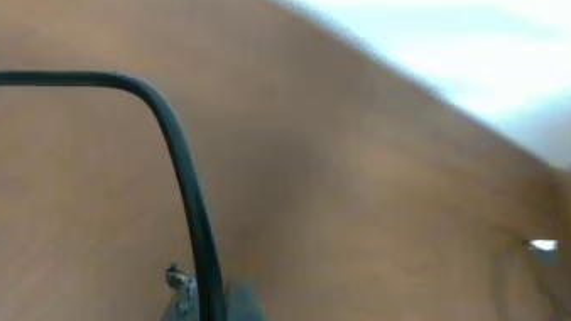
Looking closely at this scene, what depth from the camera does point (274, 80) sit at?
43.2cm

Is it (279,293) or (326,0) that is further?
(326,0)

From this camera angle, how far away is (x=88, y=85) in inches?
11.61

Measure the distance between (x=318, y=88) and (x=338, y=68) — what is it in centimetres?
4.9

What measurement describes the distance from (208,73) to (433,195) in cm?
30.1

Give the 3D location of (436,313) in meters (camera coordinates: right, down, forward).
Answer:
(0.129, 0.132, 0.506)

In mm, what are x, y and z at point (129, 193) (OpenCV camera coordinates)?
(-86, 18, 295)

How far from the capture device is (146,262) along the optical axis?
29.1 centimetres

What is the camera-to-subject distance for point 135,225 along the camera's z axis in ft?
0.962

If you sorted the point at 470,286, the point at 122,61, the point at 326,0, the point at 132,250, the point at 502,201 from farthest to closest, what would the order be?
1. the point at 502,201
2. the point at 470,286
3. the point at 326,0
4. the point at 122,61
5. the point at 132,250

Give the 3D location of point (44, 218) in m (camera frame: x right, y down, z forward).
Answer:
(-0.115, 0.028, 0.254)

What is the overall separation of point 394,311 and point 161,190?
0.768 ft

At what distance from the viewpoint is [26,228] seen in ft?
0.805

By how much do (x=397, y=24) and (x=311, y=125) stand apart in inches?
7.11

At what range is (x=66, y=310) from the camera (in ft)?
0.820

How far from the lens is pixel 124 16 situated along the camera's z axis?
33.2cm

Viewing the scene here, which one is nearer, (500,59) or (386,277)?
(386,277)

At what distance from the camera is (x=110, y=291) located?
27.0 cm

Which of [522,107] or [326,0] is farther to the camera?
[522,107]

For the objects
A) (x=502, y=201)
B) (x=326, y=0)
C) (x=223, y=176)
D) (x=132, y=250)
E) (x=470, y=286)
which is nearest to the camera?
(x=132, y=250)

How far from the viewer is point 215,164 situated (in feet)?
1.159

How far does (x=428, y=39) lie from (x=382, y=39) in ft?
0.162

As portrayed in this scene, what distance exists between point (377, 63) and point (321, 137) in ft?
0.544
